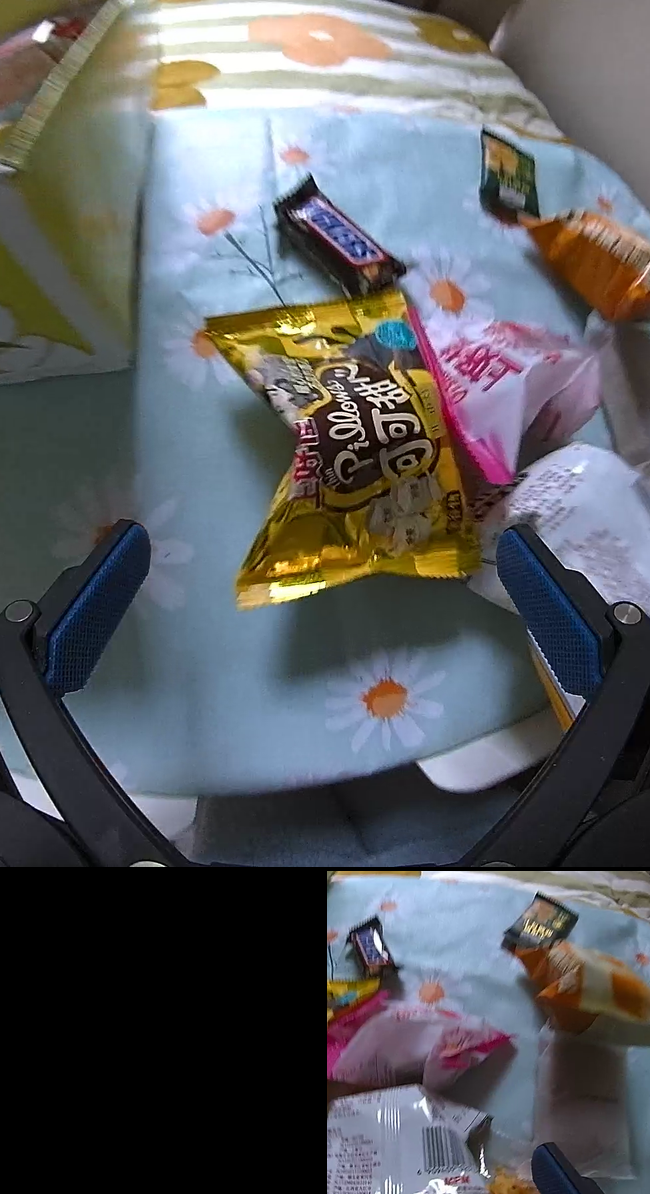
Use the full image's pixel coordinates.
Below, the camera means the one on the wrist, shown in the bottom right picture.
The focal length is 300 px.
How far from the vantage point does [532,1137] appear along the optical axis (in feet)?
0.61

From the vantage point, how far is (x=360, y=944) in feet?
0.76

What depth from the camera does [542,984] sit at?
0.760 ft

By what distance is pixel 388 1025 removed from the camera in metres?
0.17

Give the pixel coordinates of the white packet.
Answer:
[400,1181]

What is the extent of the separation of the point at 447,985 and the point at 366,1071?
0.11m

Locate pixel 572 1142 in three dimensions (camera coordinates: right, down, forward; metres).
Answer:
(0.053, 0.062, 0.162)

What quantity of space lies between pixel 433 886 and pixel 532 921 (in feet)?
0.40

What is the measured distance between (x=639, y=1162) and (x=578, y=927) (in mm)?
231

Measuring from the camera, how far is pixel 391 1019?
6.59 inches

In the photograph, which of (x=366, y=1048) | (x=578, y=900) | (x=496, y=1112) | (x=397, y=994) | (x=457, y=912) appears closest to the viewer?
(x=366, y=1048)

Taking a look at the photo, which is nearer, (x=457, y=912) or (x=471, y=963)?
(x=471, y=963)

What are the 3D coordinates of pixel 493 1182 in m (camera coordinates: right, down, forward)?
(0.007, 0.088, 0.162)

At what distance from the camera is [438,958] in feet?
0.82

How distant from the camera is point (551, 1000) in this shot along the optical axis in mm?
165

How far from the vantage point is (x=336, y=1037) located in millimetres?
156

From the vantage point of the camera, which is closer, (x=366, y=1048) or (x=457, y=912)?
(x=366, y=1048)

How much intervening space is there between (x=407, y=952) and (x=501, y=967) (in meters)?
0.08
